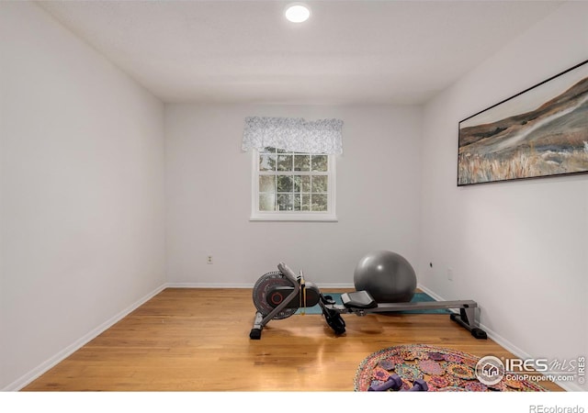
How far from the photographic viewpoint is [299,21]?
2.16 m

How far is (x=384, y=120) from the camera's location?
4008mm

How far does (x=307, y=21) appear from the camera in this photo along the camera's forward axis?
217 cm

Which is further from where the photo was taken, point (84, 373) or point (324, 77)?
point (324, 77)

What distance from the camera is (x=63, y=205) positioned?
2.24m

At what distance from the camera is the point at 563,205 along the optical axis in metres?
1.95

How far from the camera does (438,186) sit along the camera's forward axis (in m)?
3.55

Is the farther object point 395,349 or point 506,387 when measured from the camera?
point 395,349

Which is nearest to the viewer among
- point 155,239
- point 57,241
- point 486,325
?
point 57,241

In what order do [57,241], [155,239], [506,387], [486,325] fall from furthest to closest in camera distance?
[155,239]
[486,325]
[57,241]
[506,387]

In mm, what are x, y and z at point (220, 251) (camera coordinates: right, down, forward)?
(-1019, 627, 4000)

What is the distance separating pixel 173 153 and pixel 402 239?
3.39m

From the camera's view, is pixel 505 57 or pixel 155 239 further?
pixel 155 239

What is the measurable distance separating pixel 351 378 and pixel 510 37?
2.90m

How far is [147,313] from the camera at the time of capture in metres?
3.12

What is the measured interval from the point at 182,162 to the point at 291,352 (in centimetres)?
287

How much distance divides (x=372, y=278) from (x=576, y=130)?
6.52ft

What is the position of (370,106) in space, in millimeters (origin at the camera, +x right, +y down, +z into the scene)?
(1057, -1374, 4000)

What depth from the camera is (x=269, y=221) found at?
13.1ft

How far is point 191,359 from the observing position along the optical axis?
7.29ft

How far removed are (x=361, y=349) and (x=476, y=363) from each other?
82 centimetres

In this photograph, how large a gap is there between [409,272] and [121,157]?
3.25 m

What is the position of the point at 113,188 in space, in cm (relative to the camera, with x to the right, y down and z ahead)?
(-178, -18, 287)
